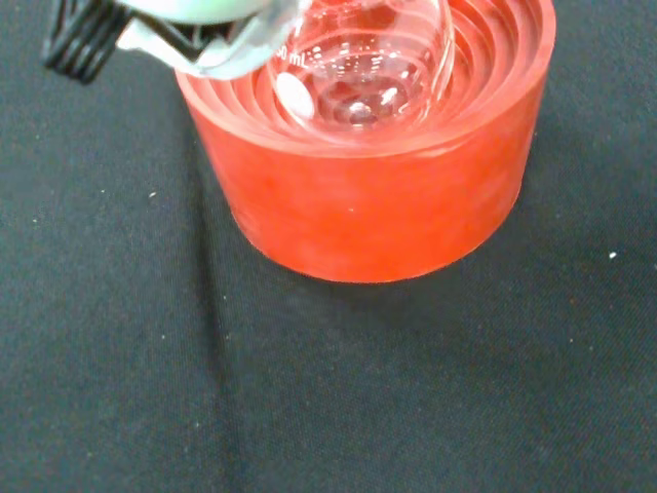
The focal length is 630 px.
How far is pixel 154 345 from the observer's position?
0.167 meters

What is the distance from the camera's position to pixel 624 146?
0.191m

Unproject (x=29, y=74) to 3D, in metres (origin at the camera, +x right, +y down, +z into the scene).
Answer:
(-0.114, -0.066, 0.240)

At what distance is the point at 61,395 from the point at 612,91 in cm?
18.8

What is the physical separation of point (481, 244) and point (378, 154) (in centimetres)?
5.7

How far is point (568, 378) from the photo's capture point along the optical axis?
0.151 meters

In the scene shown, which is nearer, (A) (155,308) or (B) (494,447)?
(B) (494,447)

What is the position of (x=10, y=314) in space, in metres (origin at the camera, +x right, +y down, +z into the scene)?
(-0.090, 0.019, 0.177)

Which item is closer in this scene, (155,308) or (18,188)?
(155,308)

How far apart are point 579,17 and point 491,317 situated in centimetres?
13.0

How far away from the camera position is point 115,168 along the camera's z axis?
20.6 centimetres

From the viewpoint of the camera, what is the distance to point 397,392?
15.3 centimetres

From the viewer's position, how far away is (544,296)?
0.540ft

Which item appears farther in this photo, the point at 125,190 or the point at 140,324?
the point at 125,190

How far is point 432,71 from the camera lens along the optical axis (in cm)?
15.9

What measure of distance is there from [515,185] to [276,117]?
0.223 feet

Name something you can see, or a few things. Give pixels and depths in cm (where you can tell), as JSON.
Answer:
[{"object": "stand", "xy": [380, 195], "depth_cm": 14.2}, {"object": "glass bulb", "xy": [365, 67]}]

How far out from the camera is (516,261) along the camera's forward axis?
171 mm
